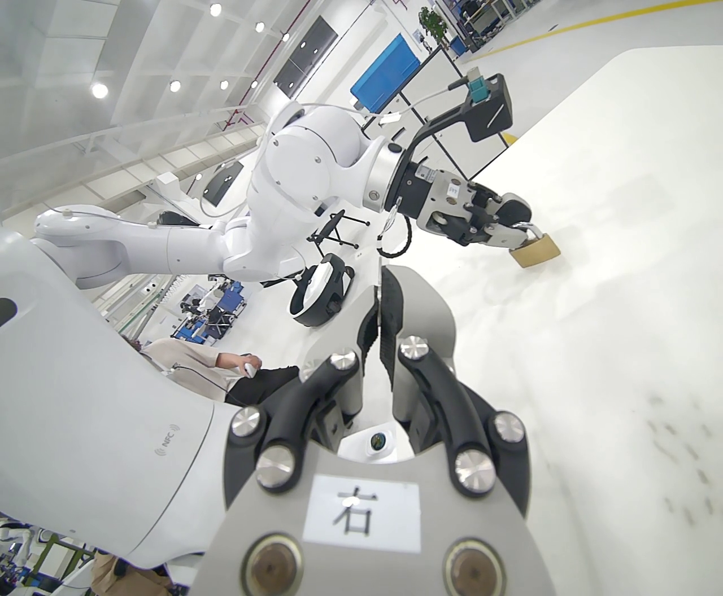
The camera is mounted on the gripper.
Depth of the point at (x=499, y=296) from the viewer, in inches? Around 12.9 in.
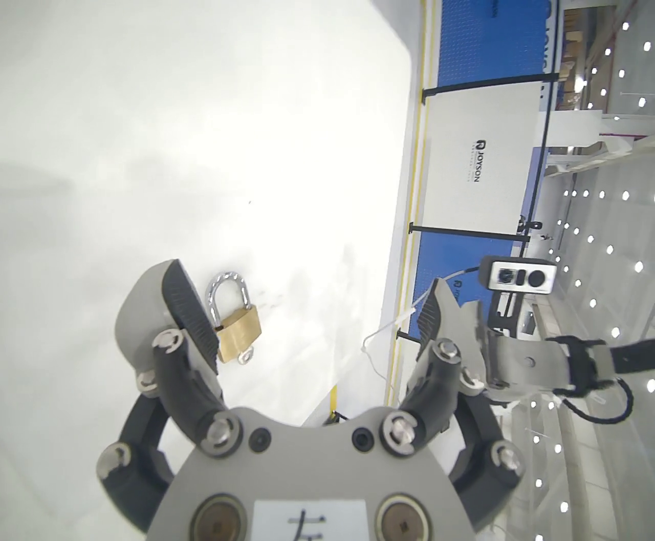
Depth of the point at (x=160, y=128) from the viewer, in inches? Around 5.5 in.
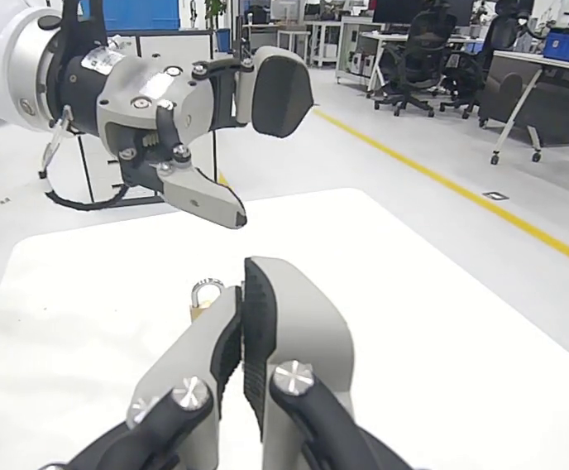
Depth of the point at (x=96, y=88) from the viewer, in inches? Around 9.4 in.
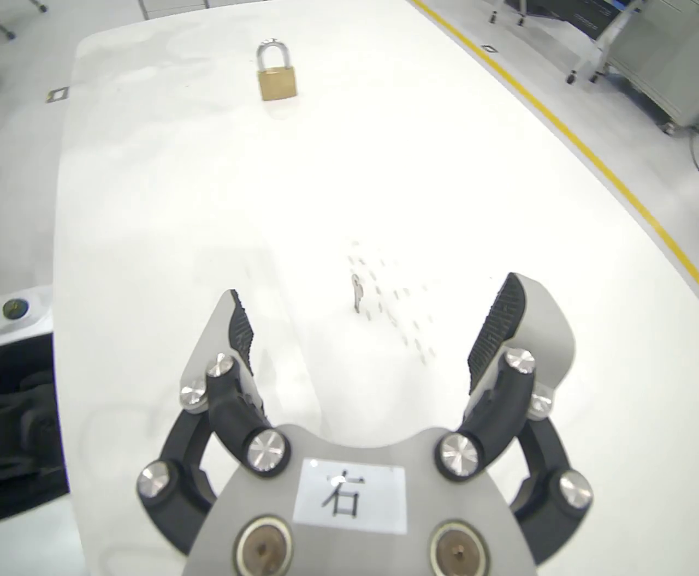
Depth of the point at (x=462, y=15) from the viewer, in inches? Around 95.1 in.
